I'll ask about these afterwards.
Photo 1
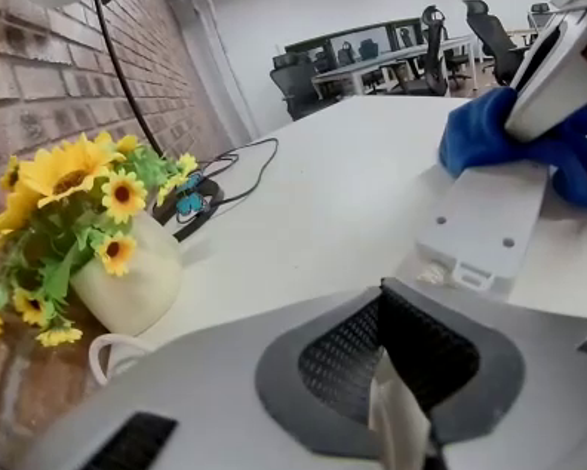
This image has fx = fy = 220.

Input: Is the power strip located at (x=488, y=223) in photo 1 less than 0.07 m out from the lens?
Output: no
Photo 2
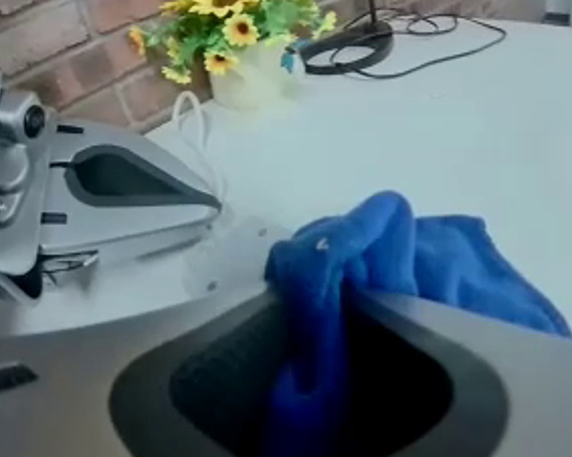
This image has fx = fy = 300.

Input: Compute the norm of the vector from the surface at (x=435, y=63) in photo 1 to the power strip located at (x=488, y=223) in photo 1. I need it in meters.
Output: 2.002
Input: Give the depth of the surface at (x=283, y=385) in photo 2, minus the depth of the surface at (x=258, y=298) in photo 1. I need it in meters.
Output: -0.064
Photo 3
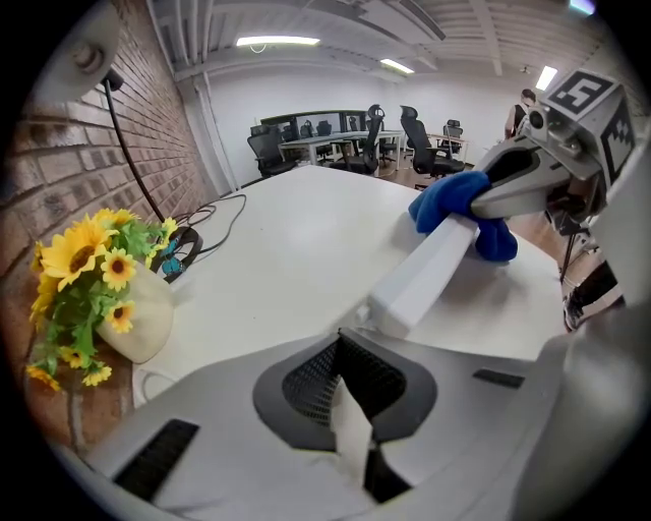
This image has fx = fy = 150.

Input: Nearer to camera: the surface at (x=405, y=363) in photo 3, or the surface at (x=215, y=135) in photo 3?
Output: surface at (x=405, y=363) in photo 3
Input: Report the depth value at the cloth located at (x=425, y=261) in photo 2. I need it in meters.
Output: 0.115
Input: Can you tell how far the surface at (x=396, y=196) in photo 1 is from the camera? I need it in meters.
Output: 0.181
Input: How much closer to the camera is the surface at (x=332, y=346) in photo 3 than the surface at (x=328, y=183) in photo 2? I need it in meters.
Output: 0.137
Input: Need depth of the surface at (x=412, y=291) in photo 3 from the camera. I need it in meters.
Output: 0.100
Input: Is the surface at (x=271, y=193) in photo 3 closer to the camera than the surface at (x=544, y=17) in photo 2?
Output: yes
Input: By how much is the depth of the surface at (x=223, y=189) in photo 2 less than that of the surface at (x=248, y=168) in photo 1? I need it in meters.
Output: 0.170
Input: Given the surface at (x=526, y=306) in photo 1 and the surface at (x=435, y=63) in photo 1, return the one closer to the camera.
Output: surface at (x=526, y=306) in photo 1
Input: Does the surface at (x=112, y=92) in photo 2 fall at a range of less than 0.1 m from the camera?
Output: no
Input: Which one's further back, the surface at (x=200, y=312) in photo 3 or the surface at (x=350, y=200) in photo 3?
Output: surface at (x=350, y=200) in photo 3
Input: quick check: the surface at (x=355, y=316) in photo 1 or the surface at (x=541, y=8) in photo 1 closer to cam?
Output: surface at (x=355, y=316) in photo 1
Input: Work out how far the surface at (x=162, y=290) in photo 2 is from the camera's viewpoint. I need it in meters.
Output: 0.199
